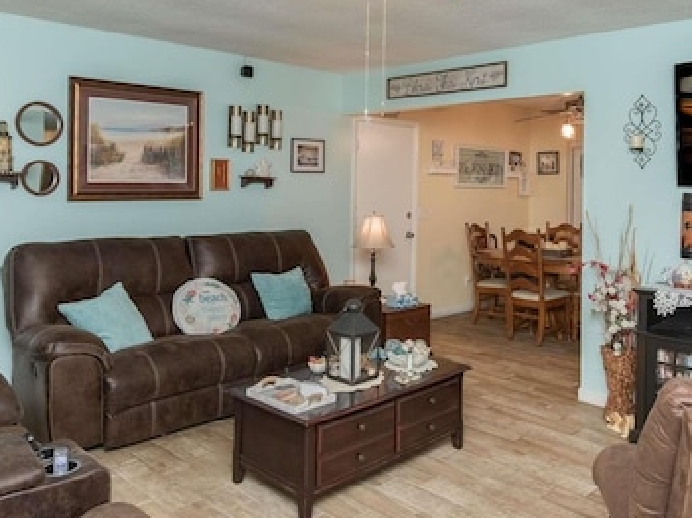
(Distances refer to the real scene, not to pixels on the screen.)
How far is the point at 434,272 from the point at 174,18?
3886mm

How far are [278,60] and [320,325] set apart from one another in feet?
7.36

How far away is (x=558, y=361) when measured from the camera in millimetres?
4964

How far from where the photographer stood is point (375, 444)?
288cm

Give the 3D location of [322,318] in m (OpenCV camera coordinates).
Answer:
(-0.16, 0.39, 4.21)

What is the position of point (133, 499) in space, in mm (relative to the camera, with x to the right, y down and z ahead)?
(-937, 1051, 2822)

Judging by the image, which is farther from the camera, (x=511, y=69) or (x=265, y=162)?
(x=265, y=162)

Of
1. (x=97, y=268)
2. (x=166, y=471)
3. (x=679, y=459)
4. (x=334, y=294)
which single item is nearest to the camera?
(x=679, y=459)

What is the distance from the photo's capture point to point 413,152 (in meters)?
6.01

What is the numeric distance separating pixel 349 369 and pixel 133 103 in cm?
253

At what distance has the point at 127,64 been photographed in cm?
414

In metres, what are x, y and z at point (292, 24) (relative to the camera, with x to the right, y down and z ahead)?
(-0.34, -1.49, 3.70)

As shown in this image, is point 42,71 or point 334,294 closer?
point 42,71

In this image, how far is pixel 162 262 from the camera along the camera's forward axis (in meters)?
4.06

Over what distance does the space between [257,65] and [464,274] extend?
3.40 m

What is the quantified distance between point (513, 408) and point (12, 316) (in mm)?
3041

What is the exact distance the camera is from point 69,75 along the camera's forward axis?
3.90m

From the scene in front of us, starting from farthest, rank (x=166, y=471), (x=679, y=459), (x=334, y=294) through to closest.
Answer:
1. (x=334, y=294)
2. (x=166, y=471)
3. (x=679, y=459)

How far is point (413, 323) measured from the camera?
4561 millimetres

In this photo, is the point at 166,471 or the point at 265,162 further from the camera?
the point at 265,162

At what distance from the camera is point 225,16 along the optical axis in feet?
11.7

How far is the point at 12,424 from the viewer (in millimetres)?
2373

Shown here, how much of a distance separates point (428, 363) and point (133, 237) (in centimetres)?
225
